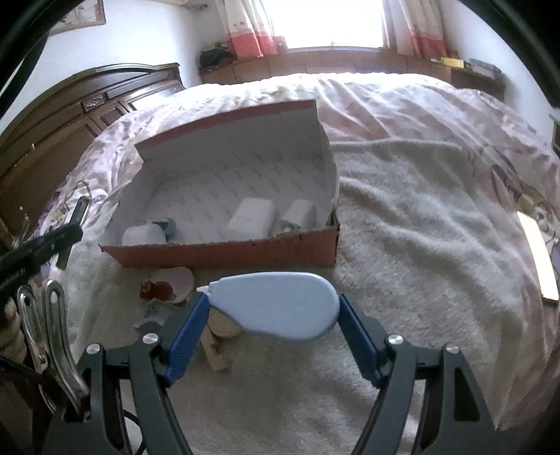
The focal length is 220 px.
Compute the depth difference, the white round case seen at 144,235 minus the box seen at 224,250. Answer: around 3.4 cm
Depth-wise, the white adapter seen at 299,214 or the wooden block seen at 215,354: which comes first? Answer: the wooden block
From the camera, how far is the white charger seen at 252,217? Answer: around 21.1 cm
